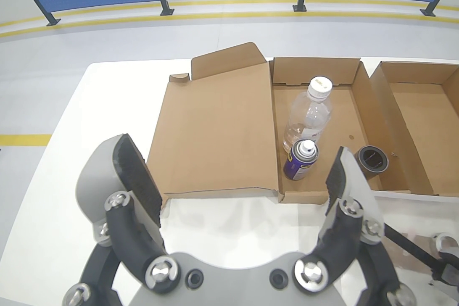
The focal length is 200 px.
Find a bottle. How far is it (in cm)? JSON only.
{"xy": [310, 113], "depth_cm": 30.2}
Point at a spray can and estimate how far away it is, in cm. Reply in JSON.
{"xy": [302, 159], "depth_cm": 31.5}
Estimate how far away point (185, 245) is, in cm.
34.9
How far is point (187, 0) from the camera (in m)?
2.21
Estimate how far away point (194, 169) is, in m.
0.39
